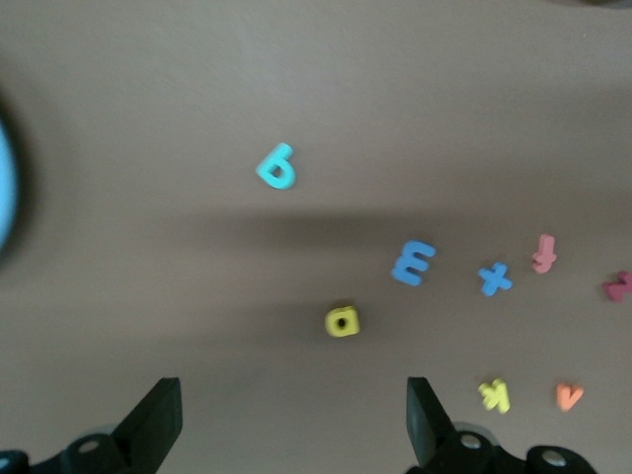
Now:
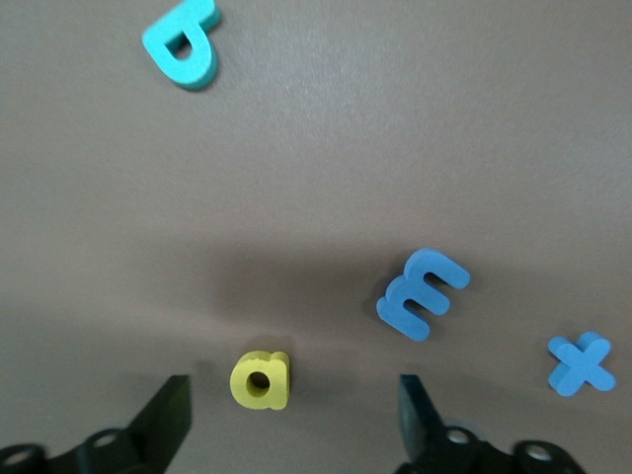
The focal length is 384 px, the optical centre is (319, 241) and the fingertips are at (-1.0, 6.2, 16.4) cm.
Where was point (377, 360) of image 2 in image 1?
[398, 299]
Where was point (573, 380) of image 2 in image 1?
[492, 287]
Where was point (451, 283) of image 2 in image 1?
[427, 255]
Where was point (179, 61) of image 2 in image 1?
[276, 178]
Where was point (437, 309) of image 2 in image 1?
[423, 268]
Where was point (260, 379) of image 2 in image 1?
[342, 321]
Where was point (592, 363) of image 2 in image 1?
[499, 277]
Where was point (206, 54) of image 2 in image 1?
[290, 173]
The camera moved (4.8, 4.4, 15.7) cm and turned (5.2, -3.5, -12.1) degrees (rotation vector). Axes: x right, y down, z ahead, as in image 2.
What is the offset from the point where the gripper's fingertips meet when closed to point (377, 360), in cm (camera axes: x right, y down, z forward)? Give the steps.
Match in image 1: (398, 299)
Lens distortion: small
Corrected for the turn = (398, 299) rotated by (-5.2, 3.5, 12.1) degrees = (406, 355)
Parallax in x = 406 - 377 = 29 px
Pixels from centre = 406 - 319 = 87 px
Depth = (focal length × move right - pixels from centre × move ahead) / parallax = (384 × 4.8 - 87 × 15.7) / 29 = (1843.2 - 1365.9) / 29 = 477.3 / 29 = 16.5 cm
Right of the camera = (x - centre x) × depth / focal length = (377 - 319) × 16.5 / 384 = 2.5 cm
Down from the camera = (y - centre y) × depth / focal length = (360 - 241) × 16.5 / 384 = 5.1 cm
Offset = (right, down, depth) - fingertips = (2.5, 5.1, 16.5) - (-1.0, 6.2, 16.4) = (3.5, -1.1, 0.1) cm
Would the fingertips close on that exact spot? maybe
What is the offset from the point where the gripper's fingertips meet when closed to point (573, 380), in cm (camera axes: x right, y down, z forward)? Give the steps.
Match in image 1: (492, 287)
Lens distortion: small
Corrected for the turn = (492, 287) rotated by (-5.2, 3.5, 12.1) degrees = (507, 364)
Parallax in x = 507 - 573 = -66 px
Pixels from centre = 507 - 319 = 188 px
Depth = (focal length × move right - pixels from centre × move ahead) / parallax = (384 × 4.8 - 188 × 15.7) / (-66) = (1843.2 - 2951.6) / (-66) = -1108.4 / (-66) = 16.8 cm
Right of the camera ≈ 11.3 cm
Down from the camera ≈ 6.2 cm
Offset = (right, down, depth) - fingertips = (11.3, 6.2, 16.8) - (-1.0, 6.2, 16.4) = (12.3, 0.0, 0.4) cm
Would the fingertips close on that exact spot? no
